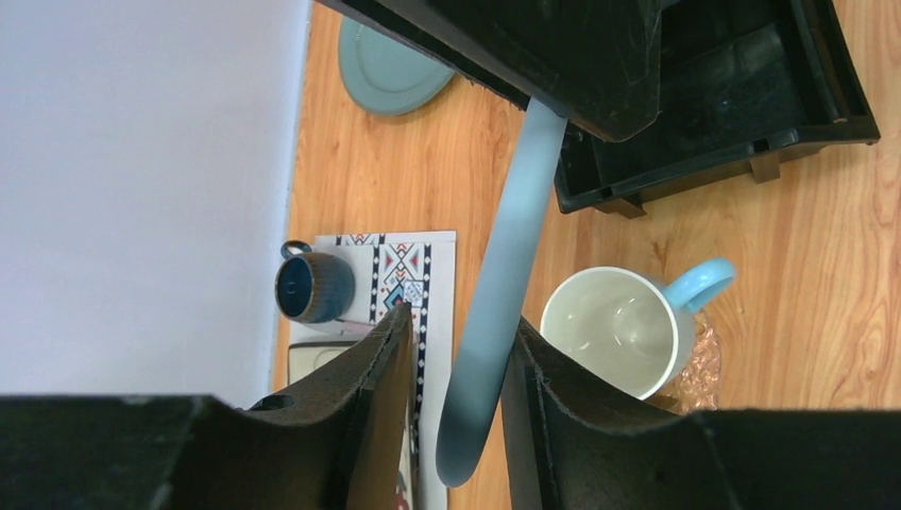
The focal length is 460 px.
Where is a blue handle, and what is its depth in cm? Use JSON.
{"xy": [696, 287], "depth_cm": 24.8}
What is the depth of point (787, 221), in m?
0.309
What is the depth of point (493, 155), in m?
0.455
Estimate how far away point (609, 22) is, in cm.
7.7
